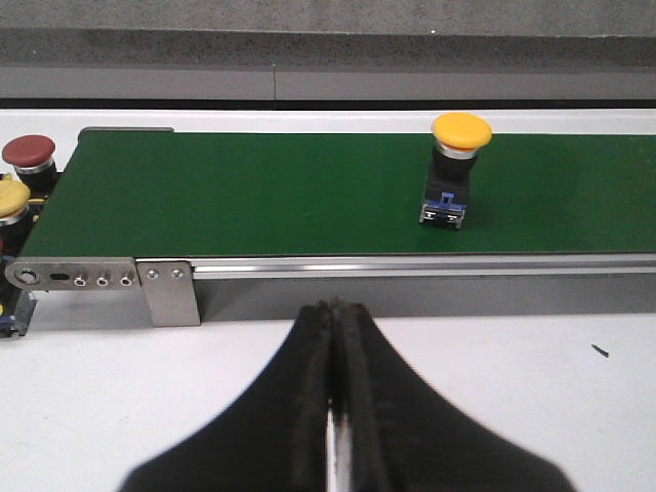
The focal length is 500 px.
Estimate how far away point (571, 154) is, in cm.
43.9
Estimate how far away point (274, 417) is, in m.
0.071
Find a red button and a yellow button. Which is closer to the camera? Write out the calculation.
Red button: at (28, 151), depth ≈ 39.9 cm
Yellow button: at (461, 130), depth ≈ 33.3 cm
Depths: 33.3 < 39.9
Closer to the camera: yellow button
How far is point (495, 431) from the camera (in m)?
0.317
